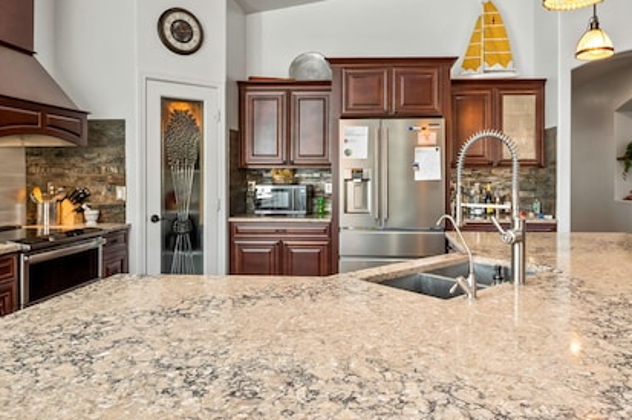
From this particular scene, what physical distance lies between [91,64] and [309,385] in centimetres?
407

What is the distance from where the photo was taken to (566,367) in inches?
37.0

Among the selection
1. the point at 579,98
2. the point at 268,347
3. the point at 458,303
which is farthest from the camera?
the point at 579,98

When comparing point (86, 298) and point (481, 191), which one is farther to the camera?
point (481, 191)

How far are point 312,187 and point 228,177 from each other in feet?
2.97

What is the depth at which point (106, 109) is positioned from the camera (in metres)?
4.17

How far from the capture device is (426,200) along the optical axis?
4286mm

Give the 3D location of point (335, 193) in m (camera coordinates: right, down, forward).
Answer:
(0.19, -0.16, 4.46)

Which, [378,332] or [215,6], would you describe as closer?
[378,332]

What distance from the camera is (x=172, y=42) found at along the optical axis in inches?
167

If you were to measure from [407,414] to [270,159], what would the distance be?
4173mm

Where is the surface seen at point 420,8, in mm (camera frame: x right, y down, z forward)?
(1089, -2108, 4896)

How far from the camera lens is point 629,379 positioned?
0.88m

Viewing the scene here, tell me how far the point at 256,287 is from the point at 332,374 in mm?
781

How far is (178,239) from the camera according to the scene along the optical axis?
4.39 metres

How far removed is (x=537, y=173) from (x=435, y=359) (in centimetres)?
421

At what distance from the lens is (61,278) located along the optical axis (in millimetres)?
3362

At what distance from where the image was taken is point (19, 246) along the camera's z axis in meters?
2.97

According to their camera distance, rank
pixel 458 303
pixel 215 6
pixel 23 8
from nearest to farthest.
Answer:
pixel 458 303, pixel 23 8, pixel 215 6

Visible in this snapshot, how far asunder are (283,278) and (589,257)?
1385 millimetres

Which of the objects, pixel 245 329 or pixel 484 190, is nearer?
pixel 245 329

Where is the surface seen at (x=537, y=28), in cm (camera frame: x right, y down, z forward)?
(219, -179, 454)

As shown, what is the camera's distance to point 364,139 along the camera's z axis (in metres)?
4.35
